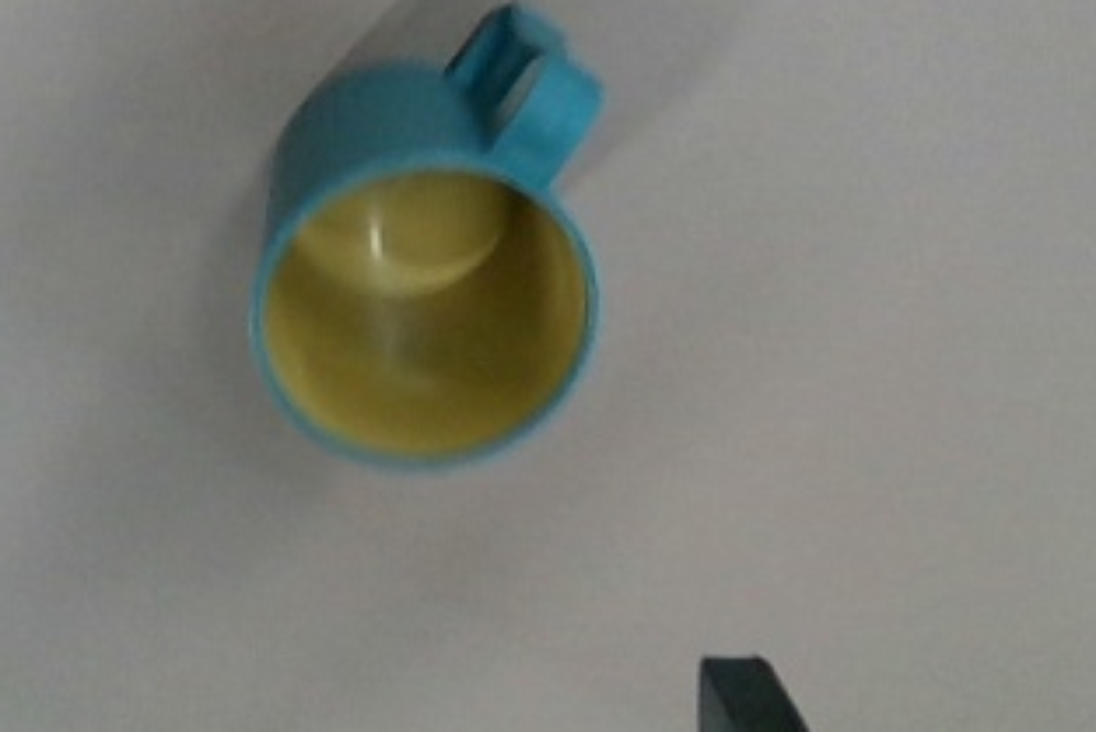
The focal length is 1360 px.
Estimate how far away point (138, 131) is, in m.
0.400
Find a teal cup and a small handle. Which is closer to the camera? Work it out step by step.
Teal cup: at (425, 306), depth ≈ 41.3 cm
Small handle: at (533, 96), depth ≈ 33.0 cm
Compare the depths: 33.0 < 41.3
Answer: small handle
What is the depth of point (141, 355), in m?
0.427
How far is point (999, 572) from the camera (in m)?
0.474
